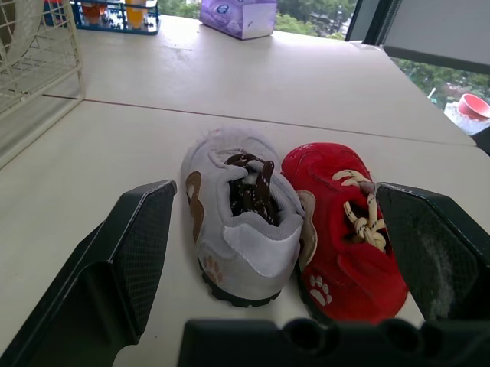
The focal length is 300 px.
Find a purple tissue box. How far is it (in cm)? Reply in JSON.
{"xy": [238, 13], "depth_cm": 50.2}
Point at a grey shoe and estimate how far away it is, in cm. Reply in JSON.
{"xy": [238, 214], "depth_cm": 15.9}
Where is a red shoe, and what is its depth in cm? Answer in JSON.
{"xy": [344, 245], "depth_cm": 15.0}
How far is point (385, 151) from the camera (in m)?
0.31
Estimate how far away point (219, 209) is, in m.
0.15
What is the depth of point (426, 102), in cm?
43.2
